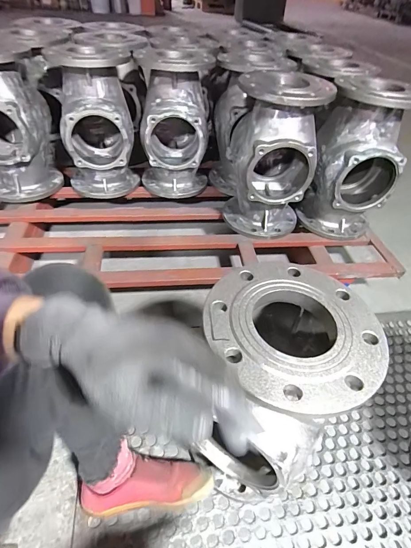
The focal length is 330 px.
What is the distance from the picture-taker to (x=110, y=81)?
89.9 centimetres

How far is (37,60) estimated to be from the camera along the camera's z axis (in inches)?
39.63

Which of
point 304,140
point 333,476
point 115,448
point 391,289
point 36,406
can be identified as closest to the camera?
point 36,406

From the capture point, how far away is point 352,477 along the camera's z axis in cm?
61.1

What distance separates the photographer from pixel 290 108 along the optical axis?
0.726 m

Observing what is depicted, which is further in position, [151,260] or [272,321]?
[151,260]

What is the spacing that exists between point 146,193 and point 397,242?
962mm

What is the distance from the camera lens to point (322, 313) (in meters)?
0.429

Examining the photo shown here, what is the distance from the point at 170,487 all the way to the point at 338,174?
746 millimetres

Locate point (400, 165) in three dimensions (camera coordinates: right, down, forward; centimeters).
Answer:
(46.4, -25.8, 78.8)

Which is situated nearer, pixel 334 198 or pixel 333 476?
pixel 333 476

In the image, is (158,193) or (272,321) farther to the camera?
(158,193)

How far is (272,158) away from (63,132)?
603 millimetres

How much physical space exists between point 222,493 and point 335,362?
37.2 cm

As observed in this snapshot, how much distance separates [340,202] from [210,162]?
653 millimetres

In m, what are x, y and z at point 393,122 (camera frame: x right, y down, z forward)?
(0.435, -0.349, 0.763)

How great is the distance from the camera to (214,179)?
3.741ft

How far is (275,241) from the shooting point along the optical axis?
0.921m

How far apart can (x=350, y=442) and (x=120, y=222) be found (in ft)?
3.030

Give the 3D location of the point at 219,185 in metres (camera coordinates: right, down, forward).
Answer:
(0.048, -0.299, 1.111)

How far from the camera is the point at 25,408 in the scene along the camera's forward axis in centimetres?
32.1

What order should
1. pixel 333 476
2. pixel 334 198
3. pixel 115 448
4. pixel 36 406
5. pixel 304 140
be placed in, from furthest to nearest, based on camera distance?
pixel 334 198 → pixel 304 140 → pixel 333 476 → pixel 115 448 → pixel 36 406

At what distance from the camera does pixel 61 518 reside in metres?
0.540
